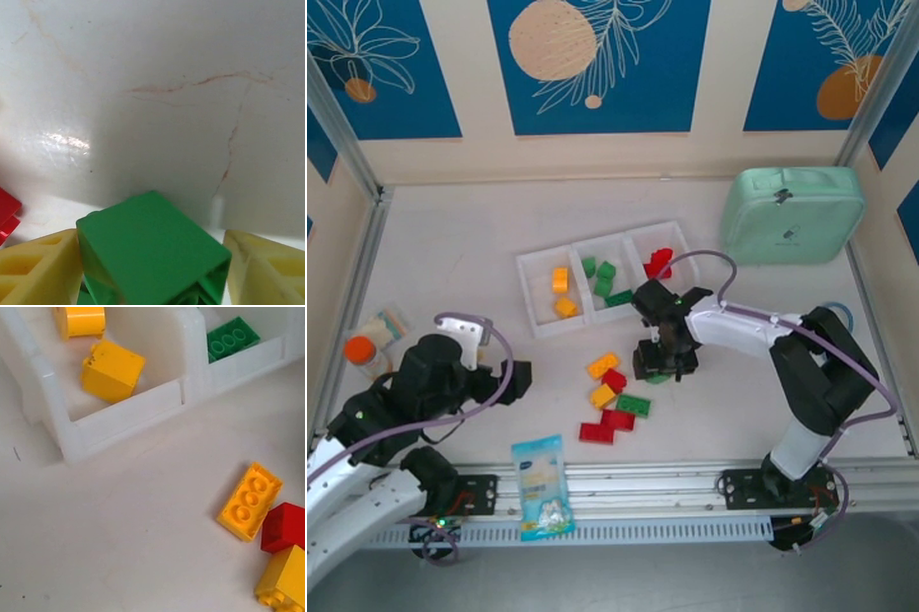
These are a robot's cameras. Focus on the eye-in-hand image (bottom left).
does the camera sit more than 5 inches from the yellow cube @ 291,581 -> Yes
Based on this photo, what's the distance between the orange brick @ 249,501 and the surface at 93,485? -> 5.0 inches
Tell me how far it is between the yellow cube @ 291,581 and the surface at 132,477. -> 5.4 inches
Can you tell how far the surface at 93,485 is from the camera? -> 11.7 inches
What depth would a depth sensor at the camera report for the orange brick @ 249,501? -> 12.7 inches
